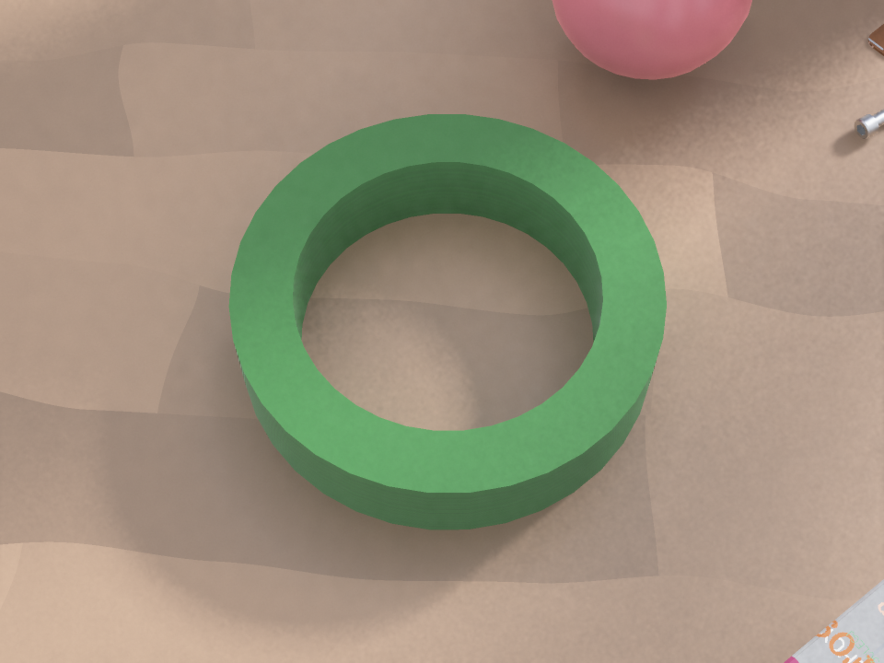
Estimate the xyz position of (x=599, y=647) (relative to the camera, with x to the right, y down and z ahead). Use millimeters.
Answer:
(37, 73, 321)

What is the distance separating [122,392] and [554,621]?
0.404 feet

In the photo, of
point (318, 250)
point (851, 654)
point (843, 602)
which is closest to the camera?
point (851, 654)

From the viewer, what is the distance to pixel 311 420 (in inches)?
12.67

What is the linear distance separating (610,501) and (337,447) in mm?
70

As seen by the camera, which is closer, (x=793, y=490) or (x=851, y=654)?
(x=851, y=654)

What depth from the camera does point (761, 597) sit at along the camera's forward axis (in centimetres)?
32.7

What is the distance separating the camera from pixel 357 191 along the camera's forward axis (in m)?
0.354

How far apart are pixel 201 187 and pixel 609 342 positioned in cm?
12.5

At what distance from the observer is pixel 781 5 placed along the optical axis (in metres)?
0.413

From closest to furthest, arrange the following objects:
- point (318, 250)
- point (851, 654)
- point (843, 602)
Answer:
point (851, 654) < point (843, 602) < point (318, 250)

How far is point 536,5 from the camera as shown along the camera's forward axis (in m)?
0.413

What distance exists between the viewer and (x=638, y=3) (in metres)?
0.357

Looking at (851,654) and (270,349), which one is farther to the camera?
(270,349)

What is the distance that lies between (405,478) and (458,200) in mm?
90

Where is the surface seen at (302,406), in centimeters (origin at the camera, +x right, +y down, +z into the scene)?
(-3.3, 1.8, 32.4)

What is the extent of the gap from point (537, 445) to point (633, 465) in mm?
35

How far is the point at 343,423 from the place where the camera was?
12.66 inches

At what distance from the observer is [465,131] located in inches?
14.23

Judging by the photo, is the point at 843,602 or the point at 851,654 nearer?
the point at 851,654

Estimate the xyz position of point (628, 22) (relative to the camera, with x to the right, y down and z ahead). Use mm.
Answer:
(49, -81, 361)

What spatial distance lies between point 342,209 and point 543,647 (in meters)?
0.121

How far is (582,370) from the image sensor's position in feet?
1.076
